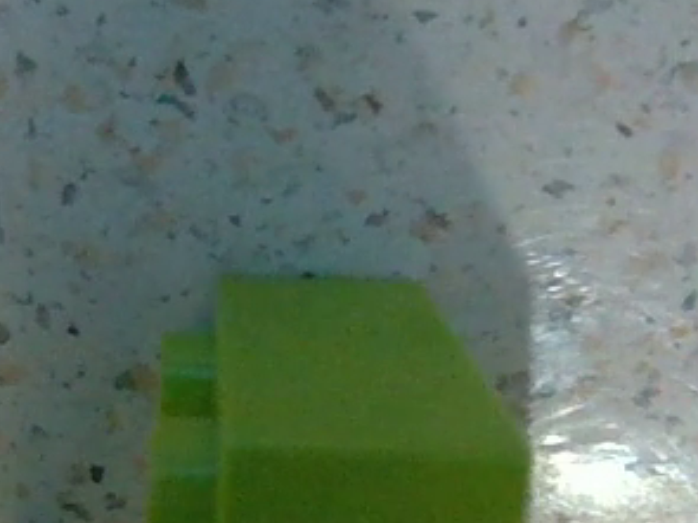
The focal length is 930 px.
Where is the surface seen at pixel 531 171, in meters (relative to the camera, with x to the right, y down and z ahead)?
(0.016, -0.008, 0.086)

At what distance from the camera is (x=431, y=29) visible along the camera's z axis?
0.265 feet

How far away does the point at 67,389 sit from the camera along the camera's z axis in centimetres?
8.6

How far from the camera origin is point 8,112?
7.7 cm

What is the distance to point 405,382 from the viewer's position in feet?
0.22

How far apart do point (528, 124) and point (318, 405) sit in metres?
0.04

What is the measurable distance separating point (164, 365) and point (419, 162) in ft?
0.10

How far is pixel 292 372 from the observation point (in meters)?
0.07

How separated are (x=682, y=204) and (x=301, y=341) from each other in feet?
0.13

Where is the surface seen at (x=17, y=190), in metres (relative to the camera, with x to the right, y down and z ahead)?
(-0.029, -0.006, 0.079)

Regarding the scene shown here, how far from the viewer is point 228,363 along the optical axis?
67 millimetres

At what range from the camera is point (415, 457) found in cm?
5.8

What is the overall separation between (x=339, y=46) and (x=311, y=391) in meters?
0.03

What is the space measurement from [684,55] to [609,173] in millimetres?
12

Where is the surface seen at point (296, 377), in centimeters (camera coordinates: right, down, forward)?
(-0.4, 0.8, 6.6)

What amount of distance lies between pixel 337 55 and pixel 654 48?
0.03m

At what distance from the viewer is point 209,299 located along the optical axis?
0.09 m

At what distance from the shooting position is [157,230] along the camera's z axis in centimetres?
8.3
